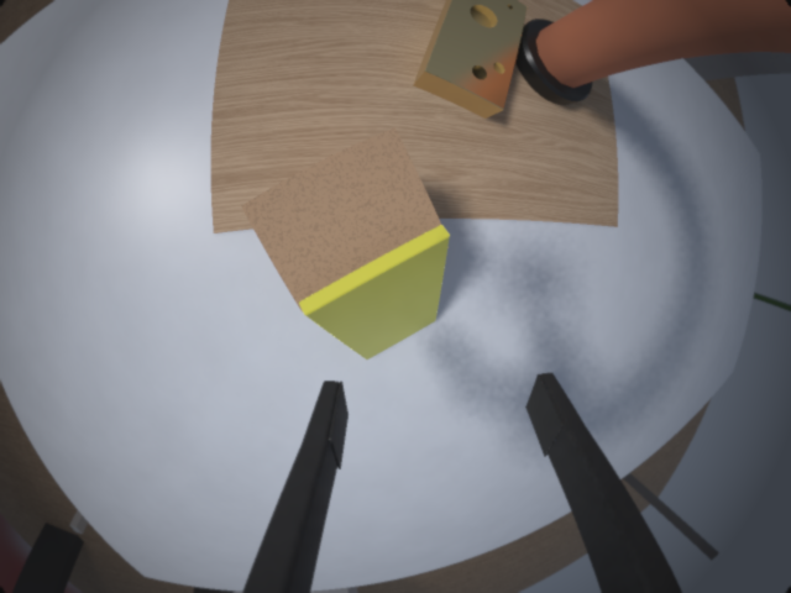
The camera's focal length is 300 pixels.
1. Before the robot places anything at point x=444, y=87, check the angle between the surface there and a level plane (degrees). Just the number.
89
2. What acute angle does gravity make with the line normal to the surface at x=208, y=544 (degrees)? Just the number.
0
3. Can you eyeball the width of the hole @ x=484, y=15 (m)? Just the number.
0.024
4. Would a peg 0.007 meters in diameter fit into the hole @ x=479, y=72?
Yep.
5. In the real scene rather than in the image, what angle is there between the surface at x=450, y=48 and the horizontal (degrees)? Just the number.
0
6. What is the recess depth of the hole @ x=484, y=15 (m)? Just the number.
0.009
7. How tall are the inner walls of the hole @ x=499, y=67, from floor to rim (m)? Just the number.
0.005
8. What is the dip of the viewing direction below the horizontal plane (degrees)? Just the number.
70
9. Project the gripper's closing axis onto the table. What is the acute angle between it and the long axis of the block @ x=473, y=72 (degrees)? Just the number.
71
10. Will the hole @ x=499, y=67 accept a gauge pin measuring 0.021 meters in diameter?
Nope.
